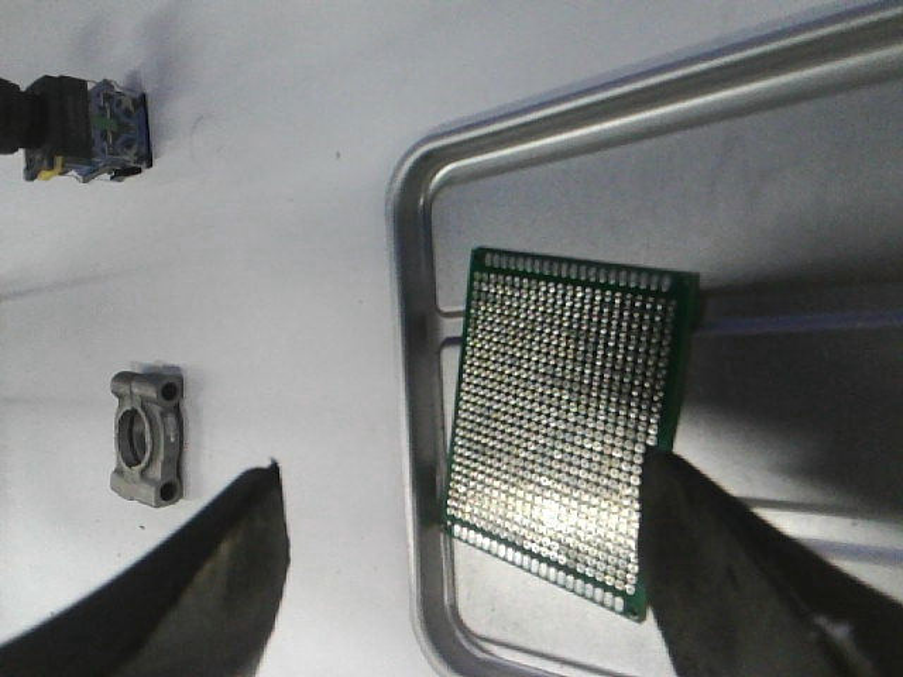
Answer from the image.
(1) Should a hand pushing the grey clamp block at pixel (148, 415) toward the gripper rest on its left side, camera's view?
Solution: Yes.
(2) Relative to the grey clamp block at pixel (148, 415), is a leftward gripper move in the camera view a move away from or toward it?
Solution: Toward.
